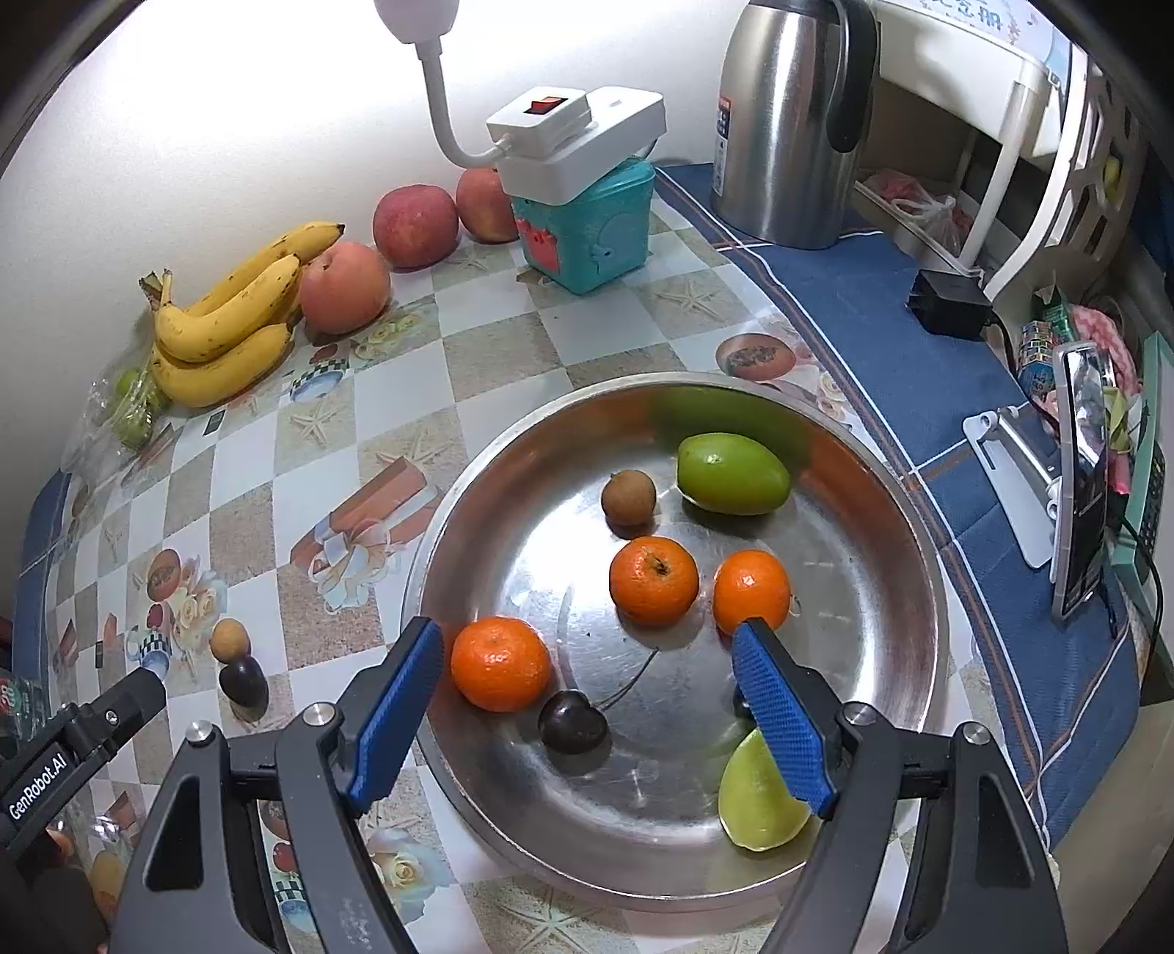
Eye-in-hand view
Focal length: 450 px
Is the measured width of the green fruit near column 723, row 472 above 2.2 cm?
yes

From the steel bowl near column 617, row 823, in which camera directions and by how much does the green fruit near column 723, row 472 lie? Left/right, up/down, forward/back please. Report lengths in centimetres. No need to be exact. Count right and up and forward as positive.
5, 15, 3

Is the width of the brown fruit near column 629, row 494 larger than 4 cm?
no

